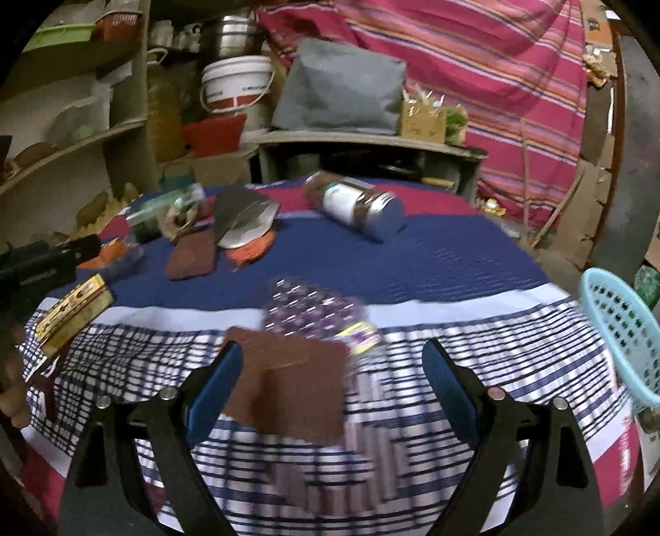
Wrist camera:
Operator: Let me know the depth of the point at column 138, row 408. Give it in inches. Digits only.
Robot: 2.2
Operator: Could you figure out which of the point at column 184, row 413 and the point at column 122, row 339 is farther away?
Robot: point at column 122, row 339
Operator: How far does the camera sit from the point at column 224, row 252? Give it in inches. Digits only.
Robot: 11.1
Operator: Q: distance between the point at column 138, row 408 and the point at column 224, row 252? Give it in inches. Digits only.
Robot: 9.6
